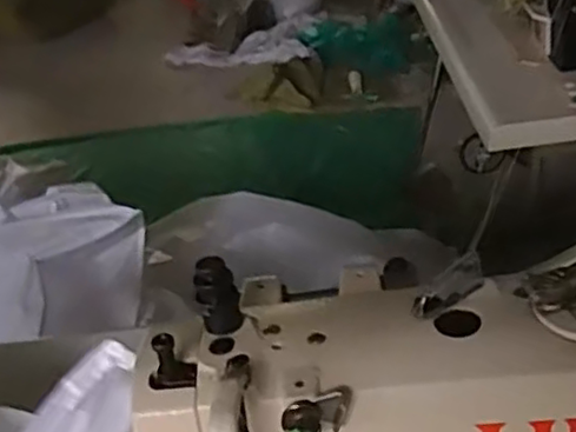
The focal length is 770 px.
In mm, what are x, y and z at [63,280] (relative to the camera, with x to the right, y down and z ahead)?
(-392, 118, 1410)

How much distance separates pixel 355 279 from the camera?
0.39 metres

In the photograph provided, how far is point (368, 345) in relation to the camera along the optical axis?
343 millimetres

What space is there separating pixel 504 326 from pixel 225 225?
152.7cm

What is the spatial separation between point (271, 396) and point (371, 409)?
0.142 ft

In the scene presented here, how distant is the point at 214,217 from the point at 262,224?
141 millimetres

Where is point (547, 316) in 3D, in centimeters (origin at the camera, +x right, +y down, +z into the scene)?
(11.7, 4.5, 33.6)

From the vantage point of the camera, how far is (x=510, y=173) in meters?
2.30

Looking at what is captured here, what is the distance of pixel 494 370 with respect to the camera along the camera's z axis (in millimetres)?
322

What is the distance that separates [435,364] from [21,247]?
114.7 cm

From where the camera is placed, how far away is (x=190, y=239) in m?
1.88

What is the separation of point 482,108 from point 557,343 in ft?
2.83

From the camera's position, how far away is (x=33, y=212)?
1563 mm

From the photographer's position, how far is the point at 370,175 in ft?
9.14

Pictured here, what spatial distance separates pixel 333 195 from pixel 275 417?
8.370ft

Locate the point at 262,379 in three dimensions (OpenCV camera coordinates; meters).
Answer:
(-0.011, 0.071, 0.333)

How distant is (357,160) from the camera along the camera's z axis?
283.7cm

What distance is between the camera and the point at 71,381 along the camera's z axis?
545 mm
